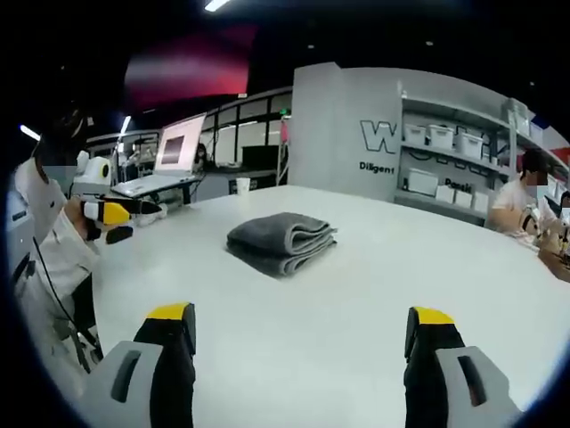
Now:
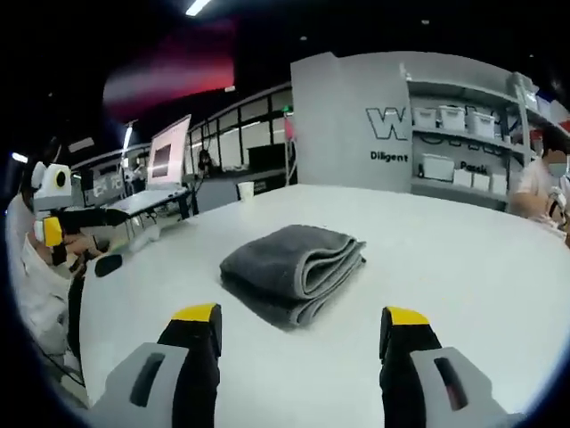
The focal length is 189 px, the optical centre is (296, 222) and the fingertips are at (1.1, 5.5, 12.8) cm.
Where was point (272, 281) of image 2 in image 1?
[270, 241]
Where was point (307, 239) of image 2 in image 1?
[295, 219]
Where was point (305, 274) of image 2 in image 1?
[291, 237]
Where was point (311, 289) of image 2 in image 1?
[295, 249]
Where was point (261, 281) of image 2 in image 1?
[261, 242]
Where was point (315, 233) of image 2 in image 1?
[301, 217]
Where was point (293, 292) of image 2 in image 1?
[284, 248]
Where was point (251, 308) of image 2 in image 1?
[249, 264]
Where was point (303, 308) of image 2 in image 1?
[288, 260]
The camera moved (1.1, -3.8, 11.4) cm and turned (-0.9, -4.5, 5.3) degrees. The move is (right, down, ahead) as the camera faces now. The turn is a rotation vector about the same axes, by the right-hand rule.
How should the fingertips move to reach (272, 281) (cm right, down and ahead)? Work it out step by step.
Same point in image 1: (270, 241)
Lens distortion: small
With the camera's turn undone = (270, 241) rotated by (0.9, 4.5, -5.3) degrees = (287, 239)
Parallax in y = 239 − 281 = -42 px
Pixels from centre = 239 − 222 = 17 px
Depth = (focal length × move down − pixels from centre × move ahead) ÷ parallax = (189 × (-3.8) − 17 × 11.4) ÷ (-42) = (-718.2 − 193.8) ÷ (-42) = -912 ÷ (-42) = 21.7 cm
Right of the camera ≈ -2.8 cm
Down from the camera ≈ 7.1 cm
Offset = (right, down, depth) − fingertips = (-2.8, 7.1, 21.7) − (1.1, 5.5, 12.8) = (-3.9, 1.6, 8.9) cm
Between the fingers? no
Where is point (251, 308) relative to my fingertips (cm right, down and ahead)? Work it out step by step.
Same point in image 1: (249, 264)
Lens distortion: too large to triangulate
Depth by eye ≈ 23.6 cm
Right of the camera ≈ -6.1 cm
Down from the camera ≈ 12.0 cm
Offset = (right, down, depth) − fingertips = (-6.1, 12.0, 23.6) − (1.1, 5.5, 12.8) = (-7.2, 6.5, 10.8) cm
Between the fingers? no
